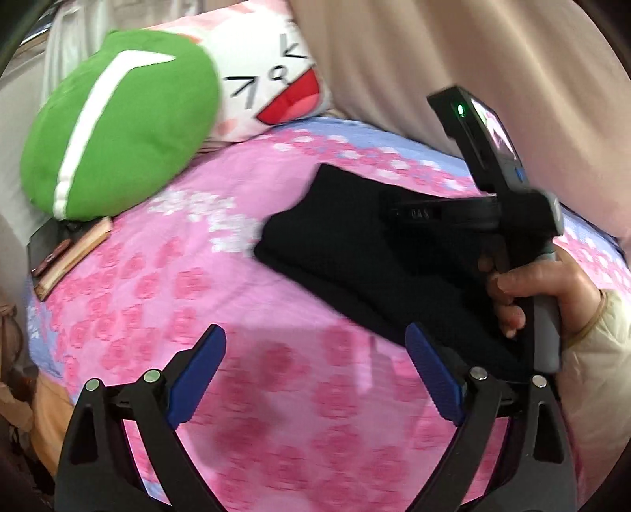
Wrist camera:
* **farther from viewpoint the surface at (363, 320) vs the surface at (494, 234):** the surface at (363, 320)
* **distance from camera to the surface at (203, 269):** 209 mm
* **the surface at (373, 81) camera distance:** 412 mm
